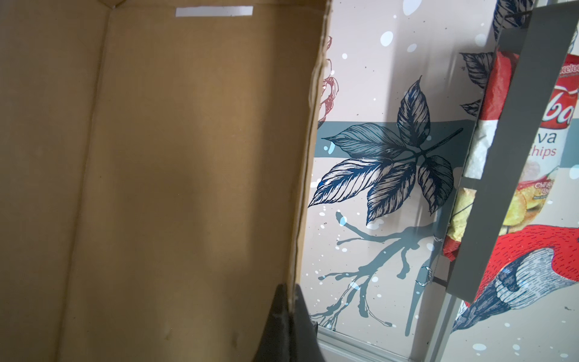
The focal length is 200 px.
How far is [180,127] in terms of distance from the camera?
13.6 centimetres

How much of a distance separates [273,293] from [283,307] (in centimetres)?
4.9

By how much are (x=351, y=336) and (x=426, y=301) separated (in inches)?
10.57

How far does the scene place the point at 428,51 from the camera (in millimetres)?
388

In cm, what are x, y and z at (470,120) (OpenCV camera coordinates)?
(35.6, -10.5, 39.8)

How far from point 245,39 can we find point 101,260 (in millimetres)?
173

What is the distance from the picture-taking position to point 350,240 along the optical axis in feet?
1.88

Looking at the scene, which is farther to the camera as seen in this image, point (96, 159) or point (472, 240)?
point (472, 240)

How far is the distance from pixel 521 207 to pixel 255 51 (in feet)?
1.46

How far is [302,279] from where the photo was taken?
672 millimetres

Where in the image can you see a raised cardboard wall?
(188, 188)

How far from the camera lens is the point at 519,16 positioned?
0.33 metres

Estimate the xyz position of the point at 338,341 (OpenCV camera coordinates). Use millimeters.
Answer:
(164, 501, 664)

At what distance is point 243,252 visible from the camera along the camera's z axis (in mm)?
129

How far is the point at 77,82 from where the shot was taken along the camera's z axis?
136mm

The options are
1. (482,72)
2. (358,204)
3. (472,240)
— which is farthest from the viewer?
(358,204)

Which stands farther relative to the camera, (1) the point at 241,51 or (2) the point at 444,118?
(2) the point at 444,118

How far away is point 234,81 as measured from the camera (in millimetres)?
126
